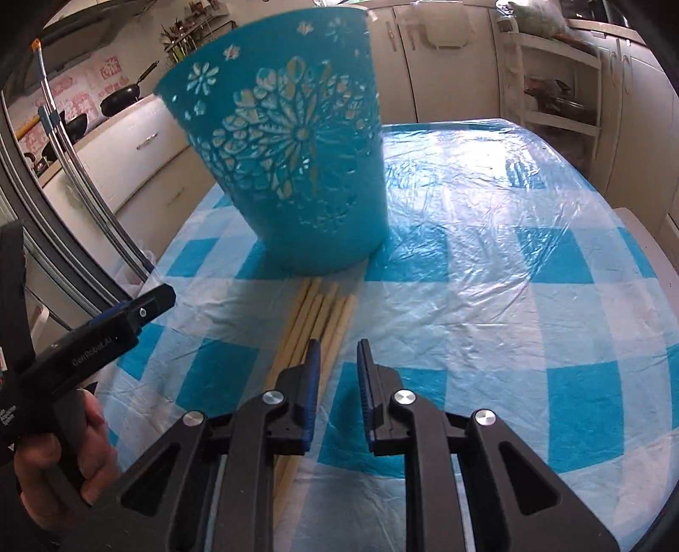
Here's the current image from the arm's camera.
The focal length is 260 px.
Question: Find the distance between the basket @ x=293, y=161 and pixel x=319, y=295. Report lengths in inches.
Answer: approx 3.4 in

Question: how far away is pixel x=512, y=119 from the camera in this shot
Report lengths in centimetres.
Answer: 65.4 cm.

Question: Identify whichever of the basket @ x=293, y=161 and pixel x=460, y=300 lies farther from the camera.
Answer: Pixel x=460, y=300, it's more distant.

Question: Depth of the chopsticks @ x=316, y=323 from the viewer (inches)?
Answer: 6.1 in from the camera.

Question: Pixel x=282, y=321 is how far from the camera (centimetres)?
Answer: Close to 16.6 cm.

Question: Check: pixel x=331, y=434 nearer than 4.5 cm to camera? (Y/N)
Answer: N

